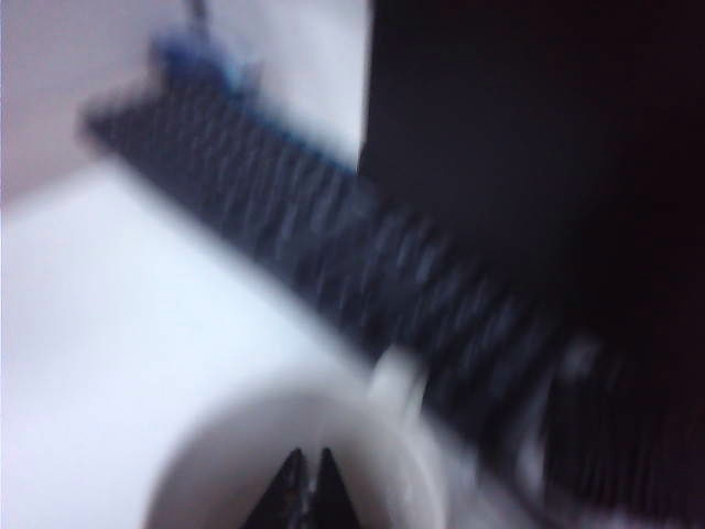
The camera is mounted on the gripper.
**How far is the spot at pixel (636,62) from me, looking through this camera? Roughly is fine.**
Its depth is about 6 in.

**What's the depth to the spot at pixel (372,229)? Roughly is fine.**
Around 14 in.

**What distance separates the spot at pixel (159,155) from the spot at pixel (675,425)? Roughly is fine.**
Best guess: 16 in.

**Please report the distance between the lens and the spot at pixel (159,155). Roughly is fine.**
Maybe 16 in.

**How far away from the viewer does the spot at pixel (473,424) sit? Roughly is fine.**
Around 10 in.

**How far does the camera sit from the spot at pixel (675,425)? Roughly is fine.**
It's 10 in away.

